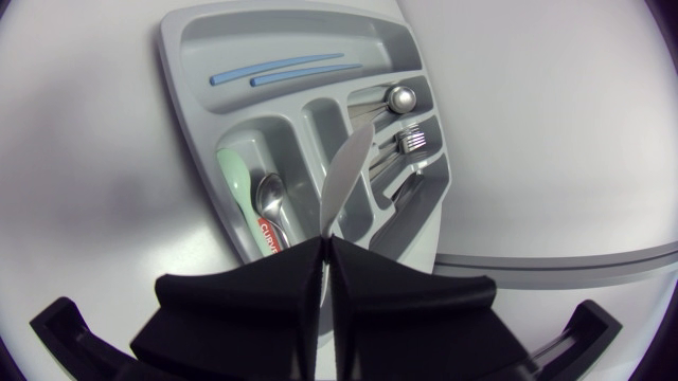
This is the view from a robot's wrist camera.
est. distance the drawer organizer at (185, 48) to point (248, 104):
7 cm
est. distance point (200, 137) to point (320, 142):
11 cm
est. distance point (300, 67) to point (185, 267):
20 cm
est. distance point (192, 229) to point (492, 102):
62 cm
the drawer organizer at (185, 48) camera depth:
13 cm
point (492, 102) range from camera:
46 cm
